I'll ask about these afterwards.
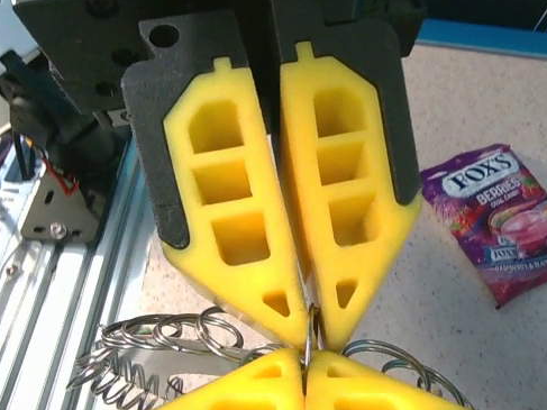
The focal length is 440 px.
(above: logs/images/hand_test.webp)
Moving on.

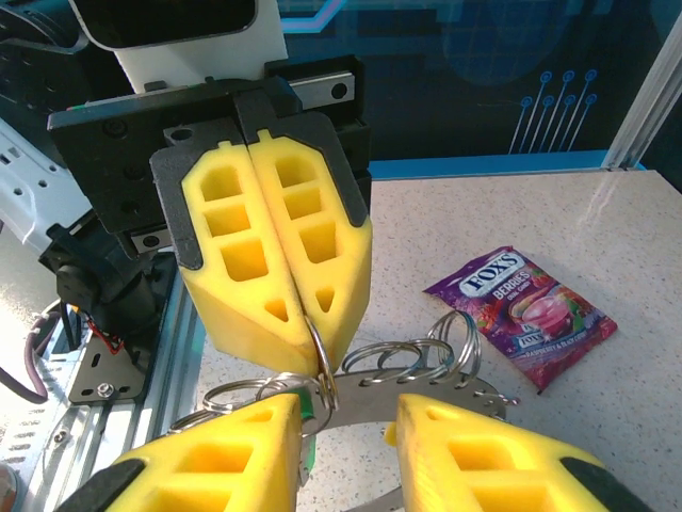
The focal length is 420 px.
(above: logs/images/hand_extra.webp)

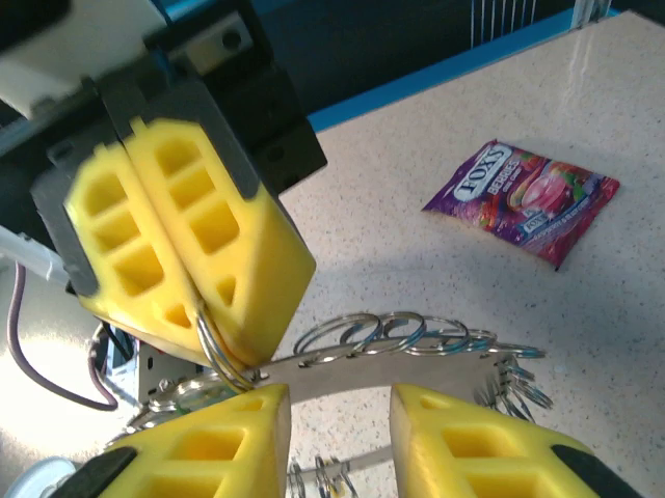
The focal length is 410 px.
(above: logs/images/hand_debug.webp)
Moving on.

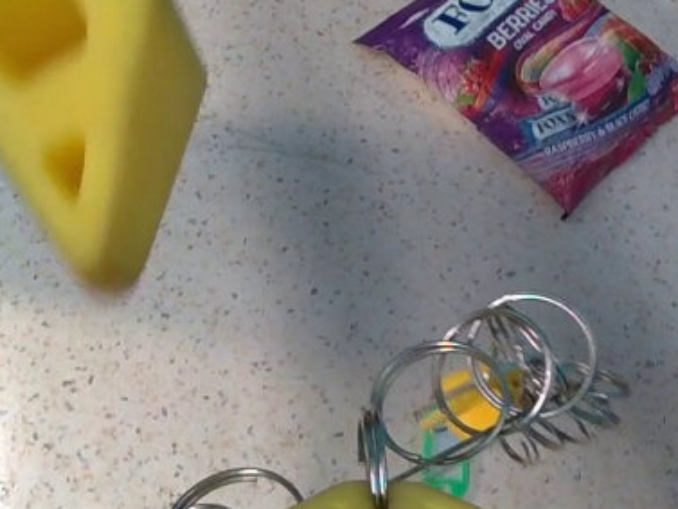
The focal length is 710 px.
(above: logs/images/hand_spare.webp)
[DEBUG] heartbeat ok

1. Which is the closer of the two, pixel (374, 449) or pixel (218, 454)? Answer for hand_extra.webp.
Pixel (218, 454)
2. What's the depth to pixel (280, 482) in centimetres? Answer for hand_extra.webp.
7.1 cm
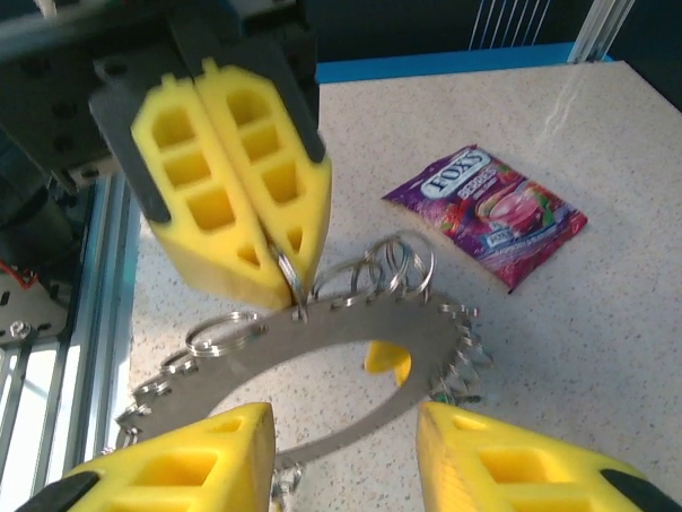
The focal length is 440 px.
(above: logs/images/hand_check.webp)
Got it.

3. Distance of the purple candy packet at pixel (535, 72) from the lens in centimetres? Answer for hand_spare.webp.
39.5 cm
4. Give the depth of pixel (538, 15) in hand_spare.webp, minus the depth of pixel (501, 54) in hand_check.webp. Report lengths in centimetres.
-29.2 cm
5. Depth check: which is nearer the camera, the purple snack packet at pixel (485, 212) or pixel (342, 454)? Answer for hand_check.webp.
Pixel (342, 454)
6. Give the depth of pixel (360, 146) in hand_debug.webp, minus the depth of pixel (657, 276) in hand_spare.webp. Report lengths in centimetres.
22.2 cm
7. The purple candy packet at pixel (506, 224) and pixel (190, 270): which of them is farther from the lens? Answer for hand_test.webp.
The purple candy packet at pixel (506, 224)
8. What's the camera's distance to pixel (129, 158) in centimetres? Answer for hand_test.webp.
47.5 cm
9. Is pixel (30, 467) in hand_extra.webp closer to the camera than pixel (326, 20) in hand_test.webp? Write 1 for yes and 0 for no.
0
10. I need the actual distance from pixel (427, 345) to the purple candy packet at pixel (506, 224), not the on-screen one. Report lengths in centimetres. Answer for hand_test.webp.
14.7 cm
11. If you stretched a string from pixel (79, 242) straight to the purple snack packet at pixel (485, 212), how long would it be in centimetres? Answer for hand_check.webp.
39.1 cm
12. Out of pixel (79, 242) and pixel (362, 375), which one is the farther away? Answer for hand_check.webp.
Pixel (79, 242)
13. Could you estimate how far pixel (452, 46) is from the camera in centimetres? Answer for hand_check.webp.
69.5 cm
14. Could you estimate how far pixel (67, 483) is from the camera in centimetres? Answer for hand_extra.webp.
34.8 cm
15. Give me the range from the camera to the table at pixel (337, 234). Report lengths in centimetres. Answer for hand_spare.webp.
37.6 cm
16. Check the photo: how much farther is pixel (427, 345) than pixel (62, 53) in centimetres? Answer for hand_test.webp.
28.5 cm
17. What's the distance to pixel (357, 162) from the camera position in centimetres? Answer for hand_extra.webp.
16.8 cm
